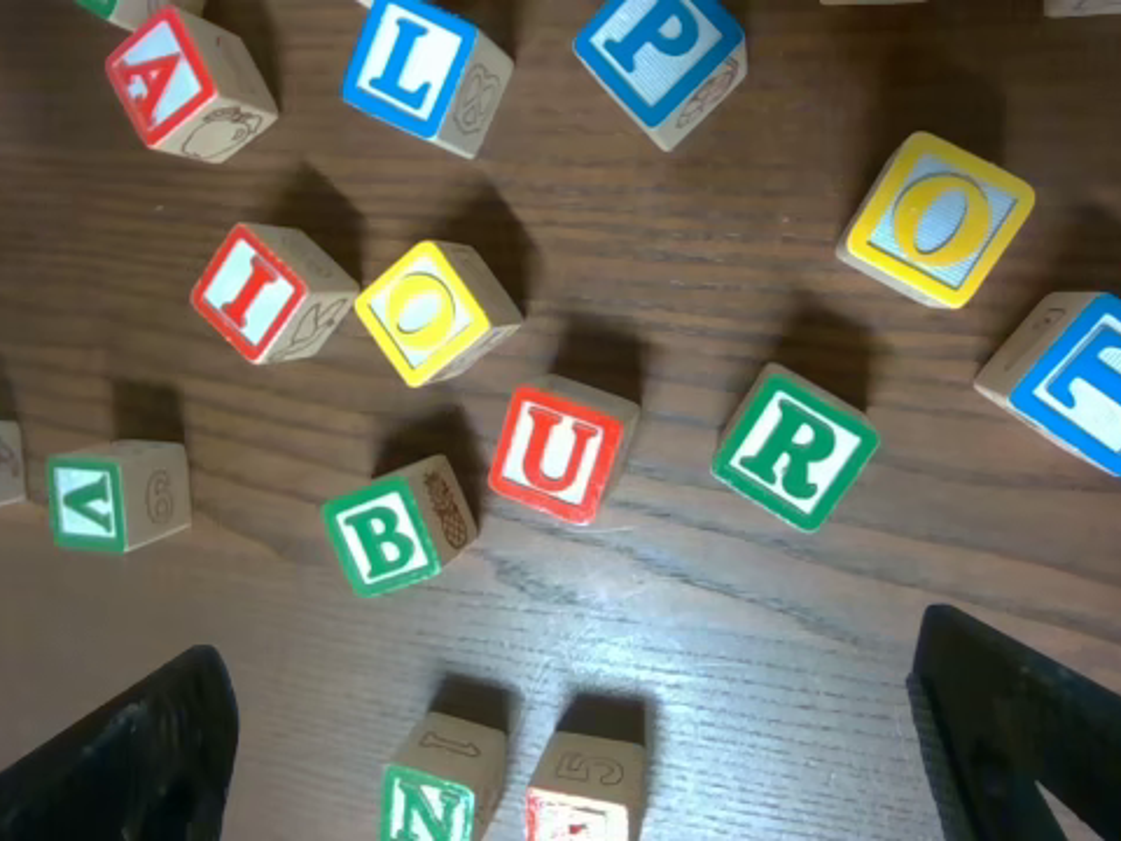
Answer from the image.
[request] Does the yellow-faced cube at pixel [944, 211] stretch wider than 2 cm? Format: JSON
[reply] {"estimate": true}
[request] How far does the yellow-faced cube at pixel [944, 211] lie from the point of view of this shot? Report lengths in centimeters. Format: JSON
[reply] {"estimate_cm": 16.5}
